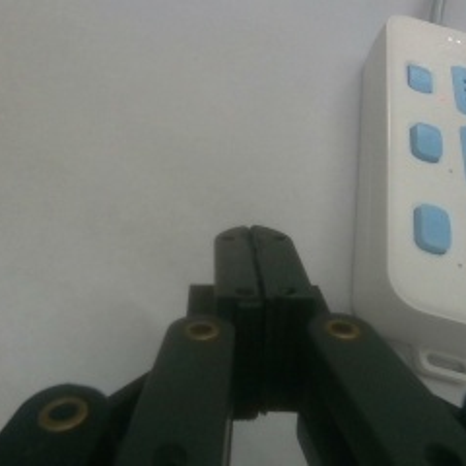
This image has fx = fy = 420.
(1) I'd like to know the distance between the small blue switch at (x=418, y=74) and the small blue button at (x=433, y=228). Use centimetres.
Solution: 9 centimeters.
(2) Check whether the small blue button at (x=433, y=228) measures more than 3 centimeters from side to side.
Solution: No.
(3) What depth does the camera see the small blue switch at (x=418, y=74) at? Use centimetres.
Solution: 19 centimeters.
